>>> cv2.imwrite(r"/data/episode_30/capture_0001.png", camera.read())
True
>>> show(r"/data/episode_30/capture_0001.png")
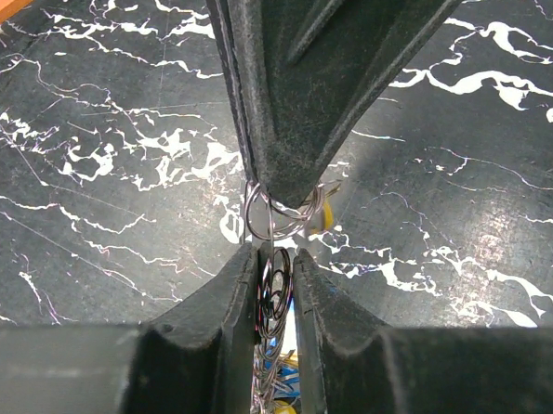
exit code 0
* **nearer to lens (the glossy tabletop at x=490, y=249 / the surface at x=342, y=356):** The surface at x=342, y=356
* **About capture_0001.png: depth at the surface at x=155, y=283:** 25.2 centimeters
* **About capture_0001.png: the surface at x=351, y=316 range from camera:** 8.3 centimeters
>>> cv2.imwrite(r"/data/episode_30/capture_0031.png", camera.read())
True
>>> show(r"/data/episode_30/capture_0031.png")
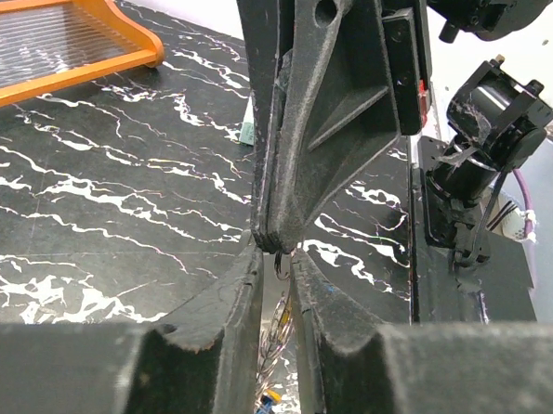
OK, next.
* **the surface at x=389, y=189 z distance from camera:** 45.6 centimeters
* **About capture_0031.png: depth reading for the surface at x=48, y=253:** 30.1 centimeters
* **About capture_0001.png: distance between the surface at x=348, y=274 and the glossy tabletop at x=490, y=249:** 8.1 centimeters
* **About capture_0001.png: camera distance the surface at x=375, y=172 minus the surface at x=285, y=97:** 16.2 centimeters
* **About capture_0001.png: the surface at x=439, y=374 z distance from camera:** 3.1 centimeters
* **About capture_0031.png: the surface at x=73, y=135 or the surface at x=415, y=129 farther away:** The surface at x=73, y=135
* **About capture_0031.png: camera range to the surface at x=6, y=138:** 37.2 centimeters
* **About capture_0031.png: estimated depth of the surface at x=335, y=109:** 15.5 centimeters
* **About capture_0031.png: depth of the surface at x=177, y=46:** 57.1 centimeters
